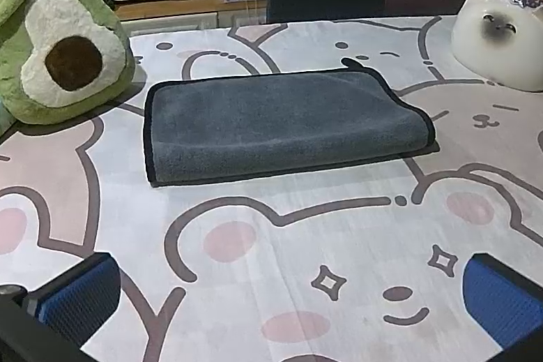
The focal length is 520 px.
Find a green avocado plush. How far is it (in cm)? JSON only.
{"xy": [54, 47], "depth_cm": 53.2}
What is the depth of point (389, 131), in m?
0.526
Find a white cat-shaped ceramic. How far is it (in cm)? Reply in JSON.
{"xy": [511, 44], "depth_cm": 64.1}
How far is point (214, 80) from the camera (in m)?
0.630
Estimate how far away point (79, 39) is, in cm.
55.0
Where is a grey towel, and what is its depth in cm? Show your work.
Location: (217, 129)
Edges: (144, 137), (408, 105)
Span in pixels = √((408 − 144)² + (137 − 105)²) = 266 px
True span ≈ 29.6 cm
Depth = focal length × true span / span in pixels = 520 × 29.6 / 266 = 57.9 cm
